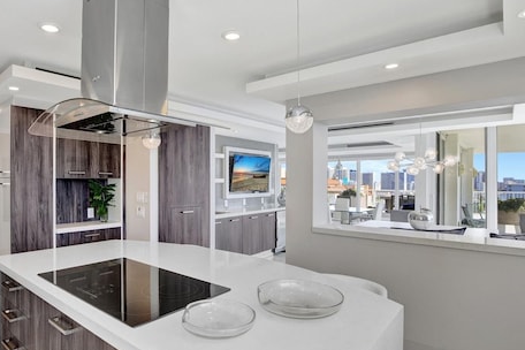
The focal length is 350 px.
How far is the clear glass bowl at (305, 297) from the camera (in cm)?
150.0
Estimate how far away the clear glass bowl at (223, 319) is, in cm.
131.3
